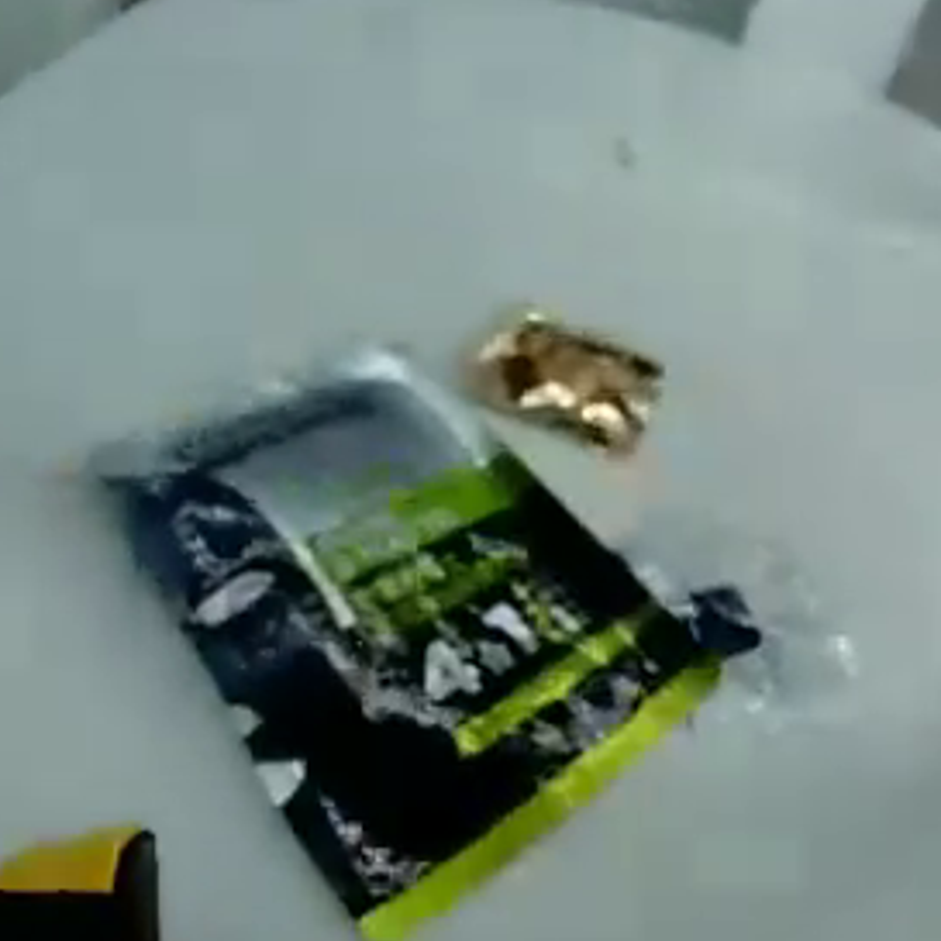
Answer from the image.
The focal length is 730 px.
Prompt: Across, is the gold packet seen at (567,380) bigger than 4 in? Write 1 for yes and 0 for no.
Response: 0

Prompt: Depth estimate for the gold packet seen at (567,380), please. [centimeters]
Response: 26.1

